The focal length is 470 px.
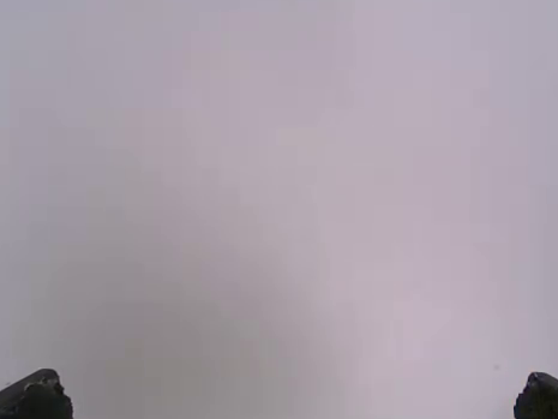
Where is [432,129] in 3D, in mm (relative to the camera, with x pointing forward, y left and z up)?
(252, -83, 43)

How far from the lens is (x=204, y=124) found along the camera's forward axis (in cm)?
24.9

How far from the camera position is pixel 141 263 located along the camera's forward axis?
0.769 ft

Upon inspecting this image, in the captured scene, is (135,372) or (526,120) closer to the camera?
(135,372)

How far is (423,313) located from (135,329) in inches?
5.67

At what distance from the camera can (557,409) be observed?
3.12 inches

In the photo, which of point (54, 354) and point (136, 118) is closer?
point (54, 354)

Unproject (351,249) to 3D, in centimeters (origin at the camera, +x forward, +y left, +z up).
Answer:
(23.9, -3.7, -2.0)

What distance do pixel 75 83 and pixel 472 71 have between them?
21.5 centimetres

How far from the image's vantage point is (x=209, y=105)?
251 mm

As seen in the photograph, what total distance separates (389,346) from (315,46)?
0.164 m

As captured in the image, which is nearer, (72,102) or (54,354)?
(54,354)

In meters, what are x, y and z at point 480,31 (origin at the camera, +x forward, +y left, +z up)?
(0.263, -0.113, 0.100)

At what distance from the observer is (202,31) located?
0.258 metres

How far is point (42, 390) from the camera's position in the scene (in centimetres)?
8.5

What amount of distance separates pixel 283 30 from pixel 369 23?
48 millimetres

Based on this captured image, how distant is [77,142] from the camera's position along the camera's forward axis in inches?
9.63

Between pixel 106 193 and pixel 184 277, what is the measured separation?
59 millimetres

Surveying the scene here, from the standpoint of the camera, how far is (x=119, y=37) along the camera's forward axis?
0.256 meters

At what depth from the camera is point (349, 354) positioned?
0.754 ft

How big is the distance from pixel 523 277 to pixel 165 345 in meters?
0.186
